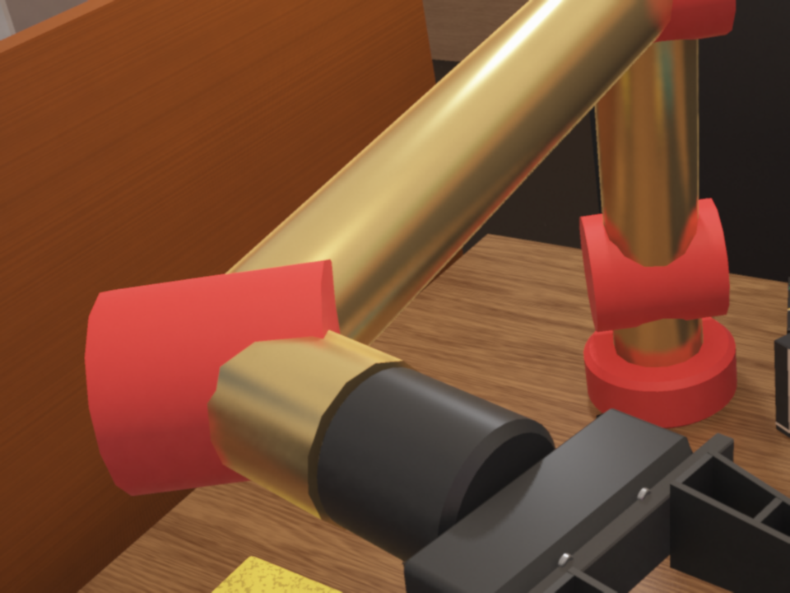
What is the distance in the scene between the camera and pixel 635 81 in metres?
0.640

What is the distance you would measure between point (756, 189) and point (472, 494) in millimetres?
838

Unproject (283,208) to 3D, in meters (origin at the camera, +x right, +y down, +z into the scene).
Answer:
(-0.078, -0.061, 0.876)

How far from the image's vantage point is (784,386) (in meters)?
0.725

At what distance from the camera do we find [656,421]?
0.761m

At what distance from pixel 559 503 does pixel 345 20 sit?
24.61 inches

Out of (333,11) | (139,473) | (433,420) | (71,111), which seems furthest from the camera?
(333,11)

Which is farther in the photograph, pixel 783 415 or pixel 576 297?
pixel 576 297

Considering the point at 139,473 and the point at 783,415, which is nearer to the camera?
the point at 139,473

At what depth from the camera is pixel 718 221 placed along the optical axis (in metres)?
0.728

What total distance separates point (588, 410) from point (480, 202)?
33.8cm

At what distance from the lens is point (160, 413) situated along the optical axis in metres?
0.398

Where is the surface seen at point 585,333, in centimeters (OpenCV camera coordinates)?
(13.3, 2.6, 87.6)

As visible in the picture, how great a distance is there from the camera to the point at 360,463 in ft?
1.158

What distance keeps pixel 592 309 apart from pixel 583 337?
0.354 feet

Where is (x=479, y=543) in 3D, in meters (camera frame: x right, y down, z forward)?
(0.021, 0.063, 0.318)

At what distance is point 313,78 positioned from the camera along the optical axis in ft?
2.884

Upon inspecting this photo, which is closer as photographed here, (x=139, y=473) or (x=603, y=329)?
(x=139, y=473)

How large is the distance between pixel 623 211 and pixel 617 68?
0.492ft

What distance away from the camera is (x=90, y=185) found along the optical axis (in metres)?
0.733

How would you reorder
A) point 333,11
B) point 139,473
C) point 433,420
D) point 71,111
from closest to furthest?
point 433,420
point 139,473
point 71,111
point 333,11

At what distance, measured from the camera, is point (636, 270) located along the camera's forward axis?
2.380ft

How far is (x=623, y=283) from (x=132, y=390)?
1.301 feet
